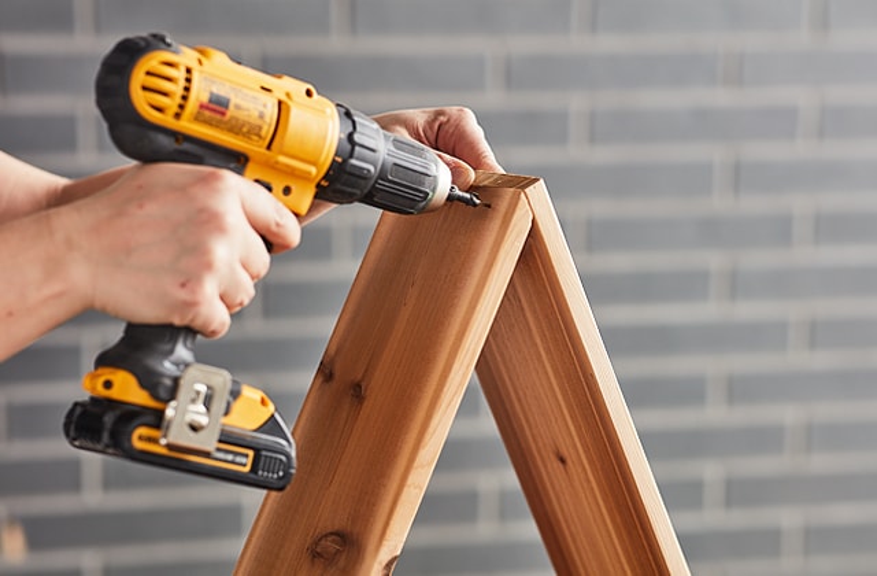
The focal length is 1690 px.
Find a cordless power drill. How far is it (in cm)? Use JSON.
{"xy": [291, 169], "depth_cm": 84.5}
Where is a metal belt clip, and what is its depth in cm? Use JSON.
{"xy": [196, 409], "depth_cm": 81.9}
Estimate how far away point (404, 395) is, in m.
0.89
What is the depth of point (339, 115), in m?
0.86
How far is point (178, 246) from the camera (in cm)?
79.9
